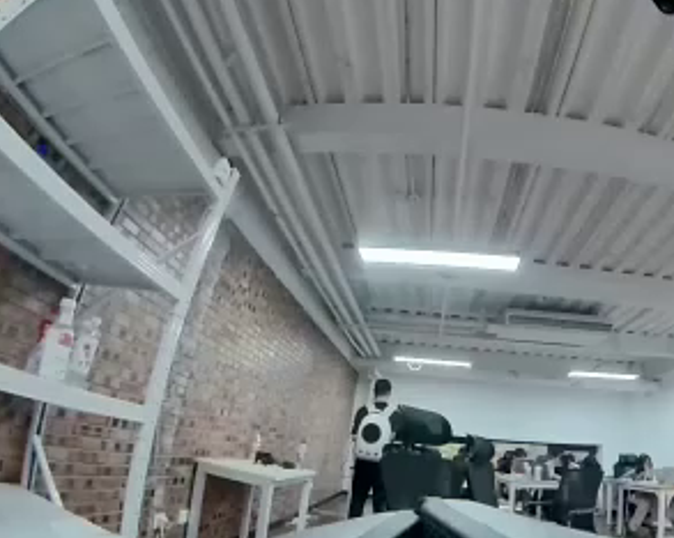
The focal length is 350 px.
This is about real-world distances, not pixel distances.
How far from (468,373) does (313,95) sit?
381.2 centimetres

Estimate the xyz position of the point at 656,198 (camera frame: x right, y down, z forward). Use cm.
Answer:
(228.5, -65.4, 192.4)

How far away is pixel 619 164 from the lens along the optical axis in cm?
155.4

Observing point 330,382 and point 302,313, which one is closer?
point 302,313

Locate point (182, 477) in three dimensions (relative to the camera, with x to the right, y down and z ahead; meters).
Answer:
(-1.010, 1.217, 1.882)

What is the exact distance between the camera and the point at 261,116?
1.98 metres

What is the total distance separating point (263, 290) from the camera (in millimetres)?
2932

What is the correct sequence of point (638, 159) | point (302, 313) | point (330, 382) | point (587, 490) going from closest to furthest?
1. point (638, 159)
2. point (587, 490)
3. point (302, 313)
4. point (330, 382)

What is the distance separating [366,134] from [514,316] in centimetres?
291.5

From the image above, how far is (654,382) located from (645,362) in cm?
33.0

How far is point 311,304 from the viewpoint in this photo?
377.8 cm

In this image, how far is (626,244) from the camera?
240.3 cm

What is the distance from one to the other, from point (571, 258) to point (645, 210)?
0.87 meters

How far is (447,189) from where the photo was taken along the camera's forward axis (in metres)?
2.56

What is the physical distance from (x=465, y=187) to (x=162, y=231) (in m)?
2.02

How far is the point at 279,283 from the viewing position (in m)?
3.21

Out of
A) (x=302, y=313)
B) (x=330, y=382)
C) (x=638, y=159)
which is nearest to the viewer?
(x=638, y=159)

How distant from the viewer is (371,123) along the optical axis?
1984 millimetres

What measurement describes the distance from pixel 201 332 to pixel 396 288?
2.46m

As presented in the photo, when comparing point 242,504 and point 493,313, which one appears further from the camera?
point 493,313

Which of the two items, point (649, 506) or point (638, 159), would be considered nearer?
point (638, 159)

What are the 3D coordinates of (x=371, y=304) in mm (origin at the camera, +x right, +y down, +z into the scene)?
(451, 469, 4622)

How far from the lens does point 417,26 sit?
1649mm
